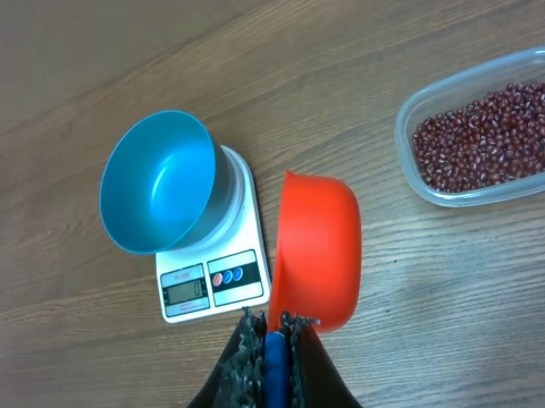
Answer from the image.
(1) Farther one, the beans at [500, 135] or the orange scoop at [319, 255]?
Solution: My answer is the beans.
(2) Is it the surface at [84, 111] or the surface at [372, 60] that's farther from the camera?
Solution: The surface at [84, 111] lies farther out.
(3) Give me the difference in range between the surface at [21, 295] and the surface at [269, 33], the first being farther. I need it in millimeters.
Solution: It's 100 millimetres deeper.
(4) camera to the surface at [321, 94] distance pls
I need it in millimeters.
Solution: Looks like 470 millimetres.
